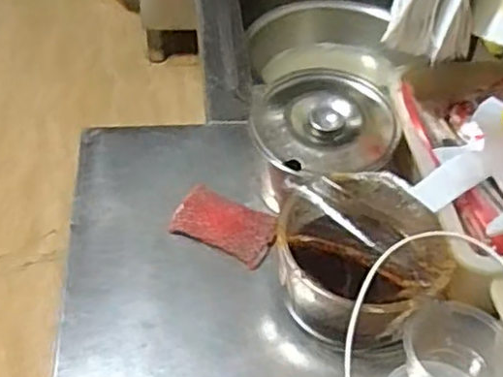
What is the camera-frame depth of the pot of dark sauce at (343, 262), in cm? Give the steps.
Opposite edges: (276, 261), (454, 261)
Real span across the view ≈ 18.7 cm
Apparent span = 454 - 276 = 178 px
Focal length ≈ 680 px
Distance from the camera = focal length * real span / apparent span = 680 * 18.7 / 178 = 71.4 cm
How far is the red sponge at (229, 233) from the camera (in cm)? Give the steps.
Opposite edges: (178, 204), (270, 246)
Real span across the view ≈ 12.0 cm
Apparent span = sqrt((270 - 178)^2 + (246 - 204)^2) = 101 px
Distance from the camera = focal length * real span / apparent span = 680 * 12.0 / 101 = 80.8 cm
